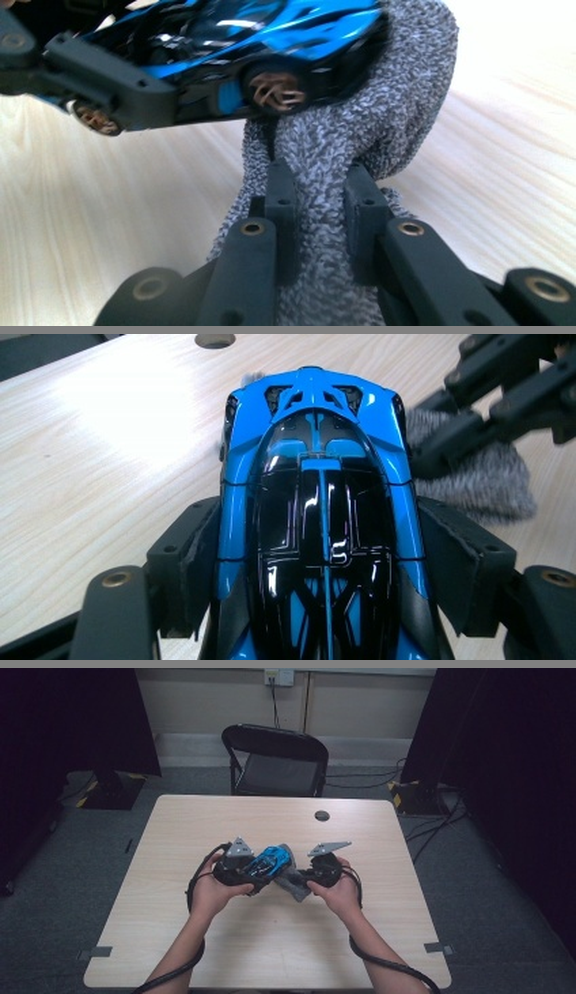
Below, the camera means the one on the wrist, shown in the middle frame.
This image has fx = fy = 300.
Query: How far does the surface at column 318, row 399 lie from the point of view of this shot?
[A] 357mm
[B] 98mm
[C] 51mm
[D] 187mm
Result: [B] 98mm
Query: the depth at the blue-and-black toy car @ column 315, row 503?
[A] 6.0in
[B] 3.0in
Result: [B] 3.0in
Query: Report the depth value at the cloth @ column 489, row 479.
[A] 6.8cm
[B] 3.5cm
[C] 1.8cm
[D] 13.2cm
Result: [D] 13.2cm
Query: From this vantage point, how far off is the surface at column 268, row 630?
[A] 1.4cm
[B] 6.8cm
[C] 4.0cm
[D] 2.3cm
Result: [B] 6.8cm
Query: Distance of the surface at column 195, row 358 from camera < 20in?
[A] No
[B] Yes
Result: [B] Yes
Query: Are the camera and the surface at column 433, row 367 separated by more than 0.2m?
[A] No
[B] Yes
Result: [B] Yes
